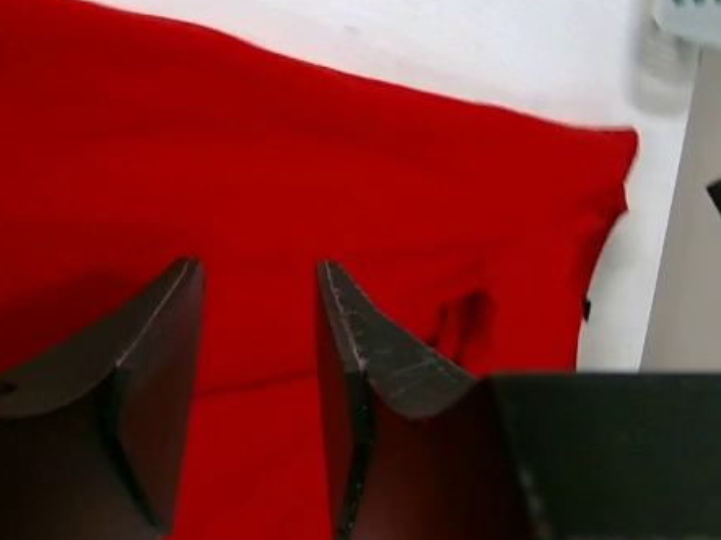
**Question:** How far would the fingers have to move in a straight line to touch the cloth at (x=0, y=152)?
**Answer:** Approximately 0.064 meters.

